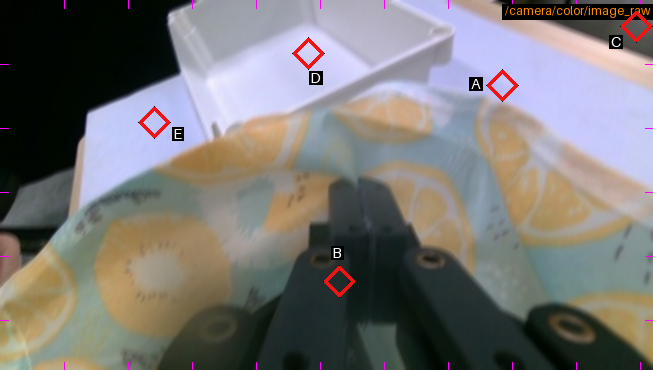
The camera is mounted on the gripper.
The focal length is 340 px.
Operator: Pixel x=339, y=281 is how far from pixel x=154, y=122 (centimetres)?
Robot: 41.8 cm
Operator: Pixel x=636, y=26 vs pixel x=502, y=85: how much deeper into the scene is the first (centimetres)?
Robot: 107.9 cm
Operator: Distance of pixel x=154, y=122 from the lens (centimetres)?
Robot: 41.0 cm
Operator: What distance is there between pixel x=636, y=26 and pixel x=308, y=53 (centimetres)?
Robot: 170.5 cm
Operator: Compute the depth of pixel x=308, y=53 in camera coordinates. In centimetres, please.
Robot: 43.5 cm
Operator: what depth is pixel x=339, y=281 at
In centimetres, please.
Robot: 6.3 cm
